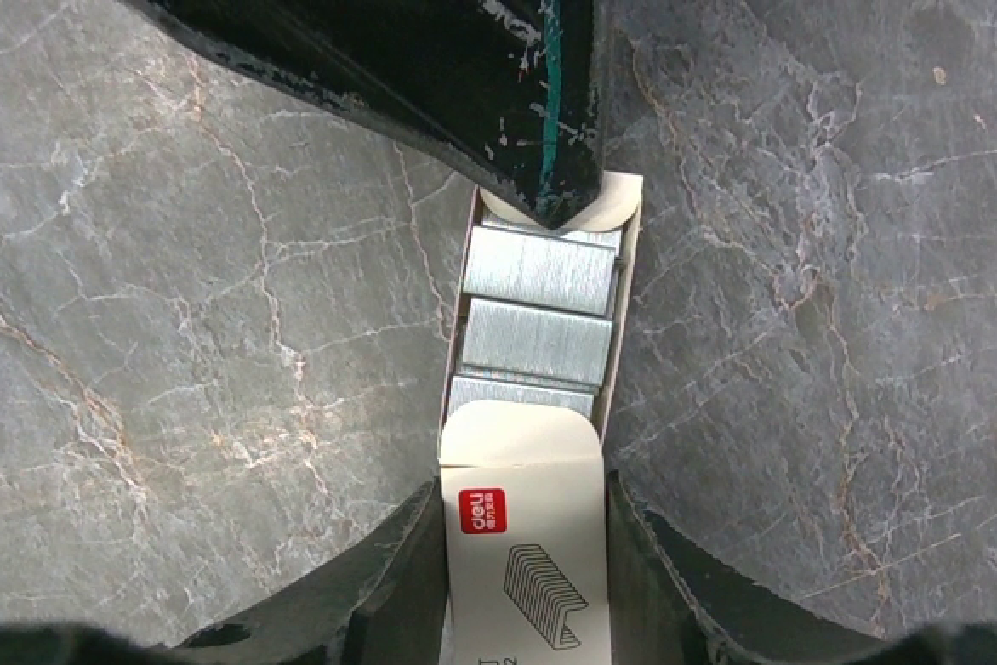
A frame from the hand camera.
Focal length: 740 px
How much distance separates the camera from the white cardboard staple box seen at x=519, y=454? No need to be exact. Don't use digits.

thirteen centimetres

